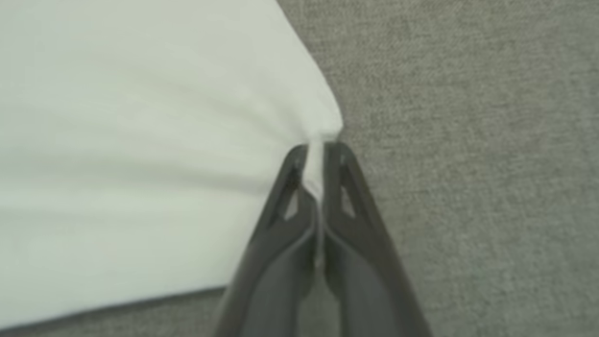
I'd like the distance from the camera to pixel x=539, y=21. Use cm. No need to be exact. 12 cm
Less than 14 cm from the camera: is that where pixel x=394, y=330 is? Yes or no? yes
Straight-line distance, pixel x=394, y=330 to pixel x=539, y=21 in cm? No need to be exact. 10 cm
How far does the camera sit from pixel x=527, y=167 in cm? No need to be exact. 11 cm
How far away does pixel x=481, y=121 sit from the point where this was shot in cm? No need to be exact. 11 cm
